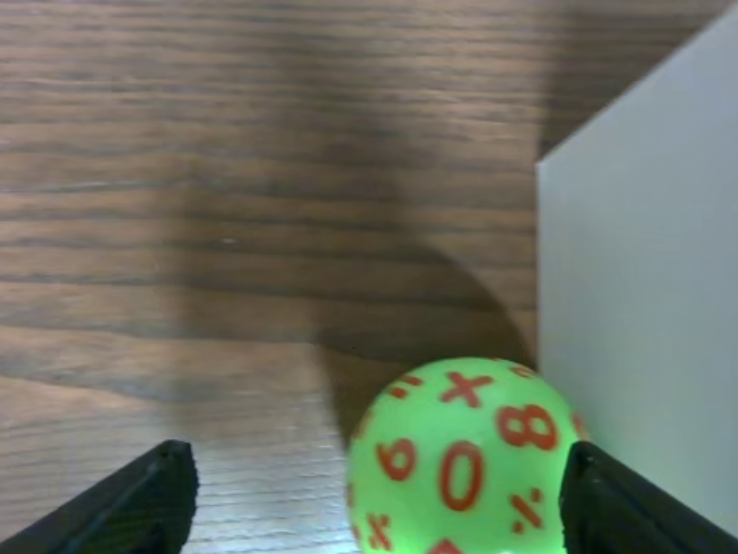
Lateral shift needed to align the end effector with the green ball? Right by 23 mm
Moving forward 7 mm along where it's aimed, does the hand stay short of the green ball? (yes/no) Yes
